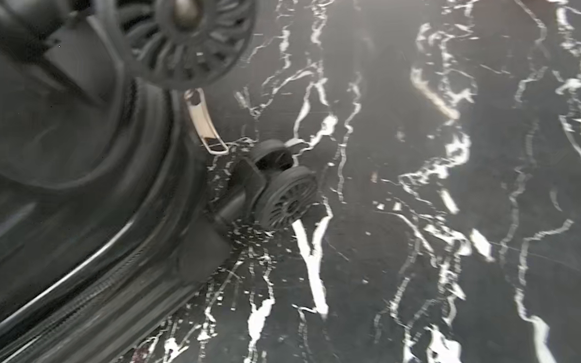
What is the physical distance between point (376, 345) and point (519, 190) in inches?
5.73

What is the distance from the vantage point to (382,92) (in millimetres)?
314

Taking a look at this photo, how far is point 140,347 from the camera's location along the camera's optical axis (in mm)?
253

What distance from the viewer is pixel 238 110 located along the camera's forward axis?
1.122 ft

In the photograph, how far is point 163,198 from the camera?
179 mm

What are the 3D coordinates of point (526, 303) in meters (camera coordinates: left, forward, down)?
(-0.148, 0.215, 0.071)

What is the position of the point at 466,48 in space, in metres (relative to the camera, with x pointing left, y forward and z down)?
(-0.160, 0.317, -0.113)

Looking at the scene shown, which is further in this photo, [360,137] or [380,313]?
[360,137]

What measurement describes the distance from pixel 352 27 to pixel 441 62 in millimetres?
97

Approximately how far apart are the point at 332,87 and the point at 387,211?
5.07 inches

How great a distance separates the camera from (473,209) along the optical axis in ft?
0.81

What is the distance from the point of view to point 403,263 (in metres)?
0.24

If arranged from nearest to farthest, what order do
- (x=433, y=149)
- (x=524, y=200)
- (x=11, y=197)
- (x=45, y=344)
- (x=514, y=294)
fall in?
(x=11, y=197), (x=45, y=344), (x=514, y=294), (x=524, y=200), (x=433, y=149)

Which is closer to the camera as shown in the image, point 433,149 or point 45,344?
point 45,344

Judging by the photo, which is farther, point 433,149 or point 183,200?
point 433,149

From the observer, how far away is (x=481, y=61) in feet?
1.00

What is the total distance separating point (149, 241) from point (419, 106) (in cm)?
23.7

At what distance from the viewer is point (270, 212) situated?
0.771ft

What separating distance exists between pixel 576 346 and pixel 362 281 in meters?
0.13

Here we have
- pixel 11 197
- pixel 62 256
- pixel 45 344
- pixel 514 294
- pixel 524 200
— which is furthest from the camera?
pixel 524 200

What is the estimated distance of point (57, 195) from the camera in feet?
0.44

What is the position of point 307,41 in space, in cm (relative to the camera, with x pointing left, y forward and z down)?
(-1.8, 36.6, -13.6)

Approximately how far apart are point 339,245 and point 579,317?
15.0 cm
